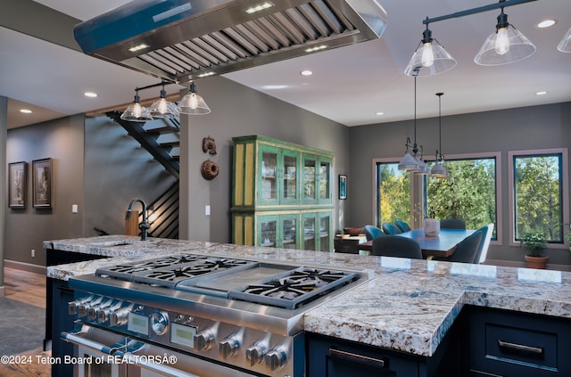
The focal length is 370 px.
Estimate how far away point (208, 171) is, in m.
4.09
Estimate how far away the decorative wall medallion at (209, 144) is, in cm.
410.5
